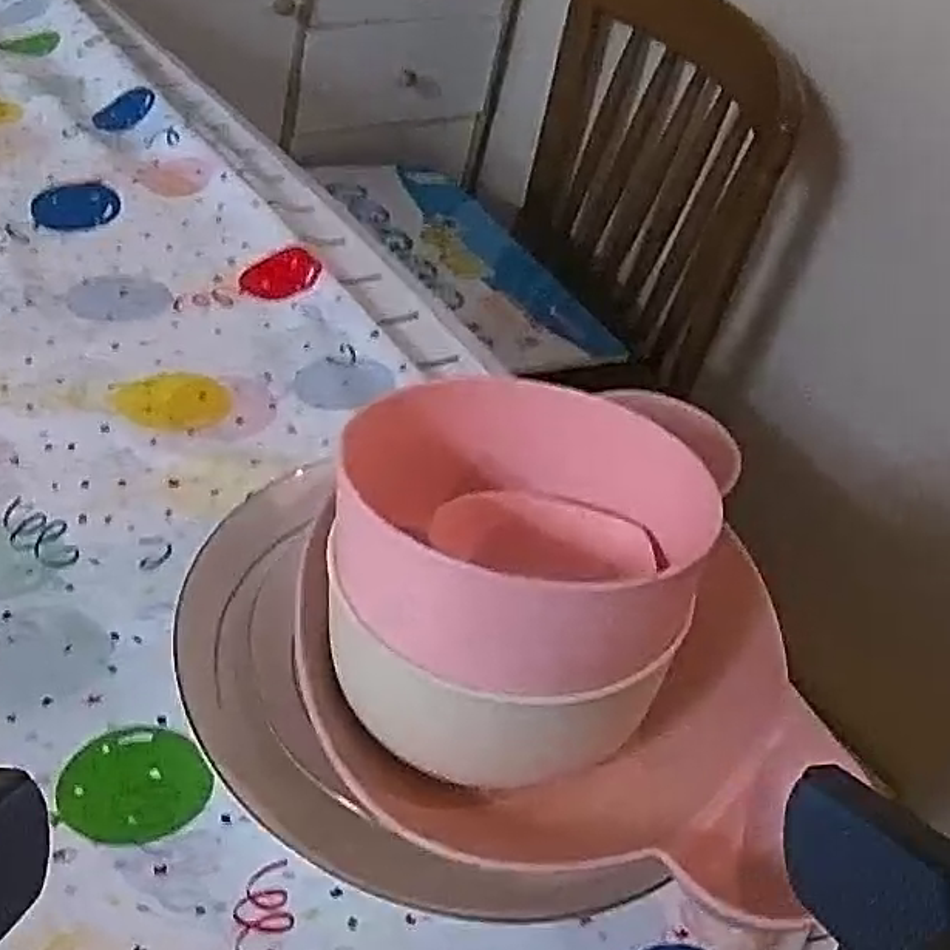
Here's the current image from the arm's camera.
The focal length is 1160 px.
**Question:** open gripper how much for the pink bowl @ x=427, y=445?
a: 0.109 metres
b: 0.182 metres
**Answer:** a: 0.109 metres

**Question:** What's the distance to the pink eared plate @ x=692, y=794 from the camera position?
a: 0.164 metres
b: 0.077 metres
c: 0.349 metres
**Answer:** c: 0.349 metres

